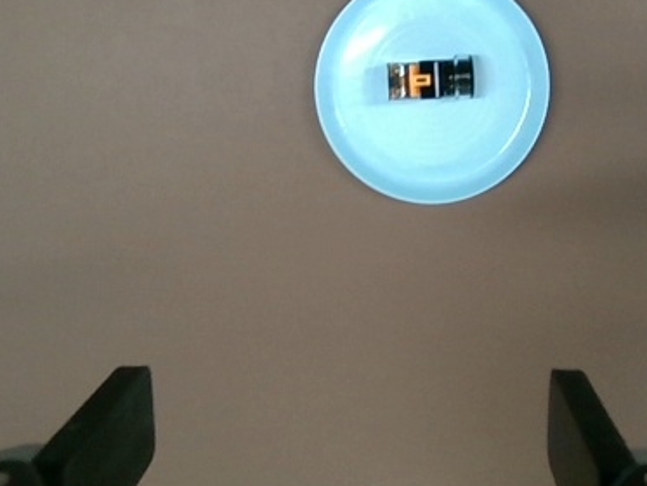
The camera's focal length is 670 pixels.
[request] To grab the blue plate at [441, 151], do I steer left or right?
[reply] right
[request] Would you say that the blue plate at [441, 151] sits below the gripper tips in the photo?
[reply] no
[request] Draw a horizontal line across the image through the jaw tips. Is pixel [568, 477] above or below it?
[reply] below
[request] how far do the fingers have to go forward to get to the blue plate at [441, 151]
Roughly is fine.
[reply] 39 cm
